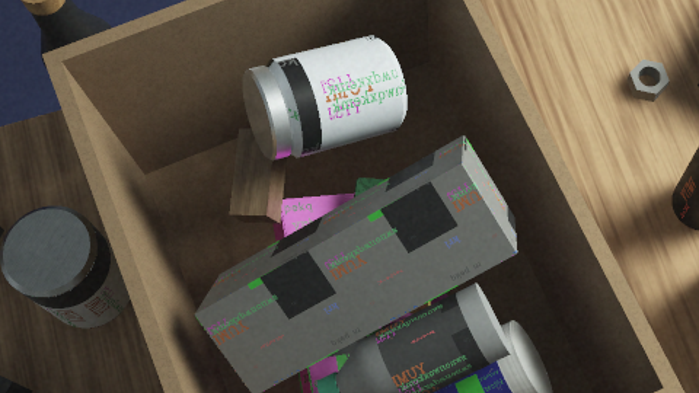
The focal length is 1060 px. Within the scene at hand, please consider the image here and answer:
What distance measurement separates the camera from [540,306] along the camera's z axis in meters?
0.902

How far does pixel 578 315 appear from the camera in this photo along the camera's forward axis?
809 millimetres

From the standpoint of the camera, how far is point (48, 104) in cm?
184.0

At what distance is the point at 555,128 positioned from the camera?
3.154 ft

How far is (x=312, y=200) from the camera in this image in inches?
32.77

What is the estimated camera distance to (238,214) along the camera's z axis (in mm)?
800

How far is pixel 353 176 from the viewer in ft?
3.146

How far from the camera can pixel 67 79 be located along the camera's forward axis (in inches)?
30.28
